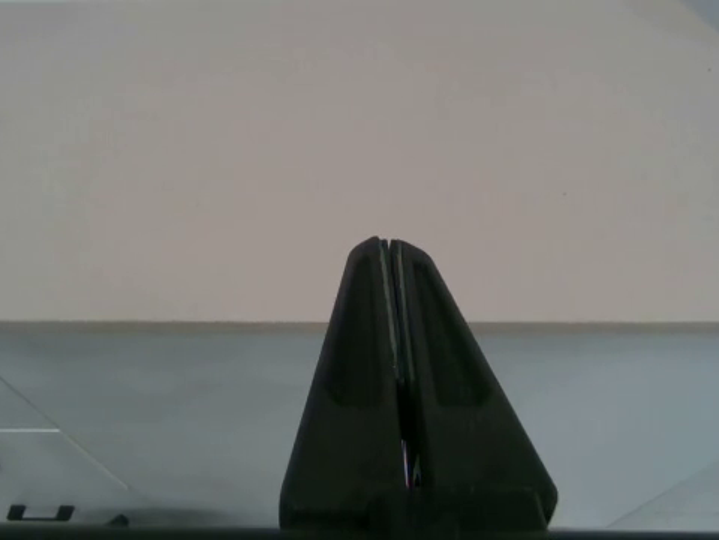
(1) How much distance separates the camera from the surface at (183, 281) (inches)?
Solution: 15.0 in
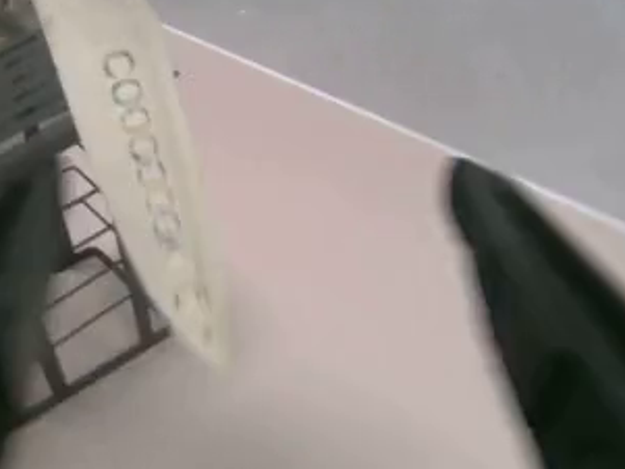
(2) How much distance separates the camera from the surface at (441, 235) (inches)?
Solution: 27.8 in
